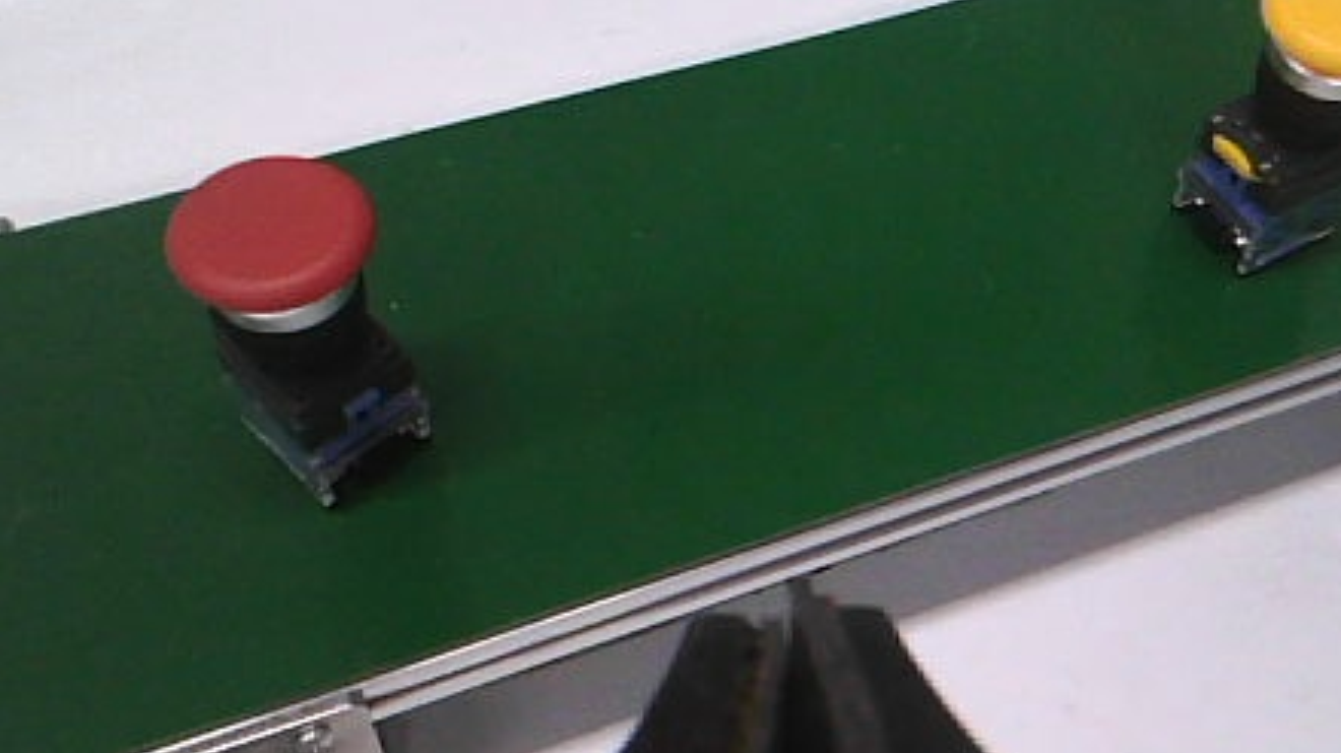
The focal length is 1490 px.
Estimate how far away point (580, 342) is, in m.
0.36
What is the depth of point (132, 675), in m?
0.31
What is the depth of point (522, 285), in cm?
37.4
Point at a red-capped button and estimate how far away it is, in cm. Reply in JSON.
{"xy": [272, 236], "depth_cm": 28.0}
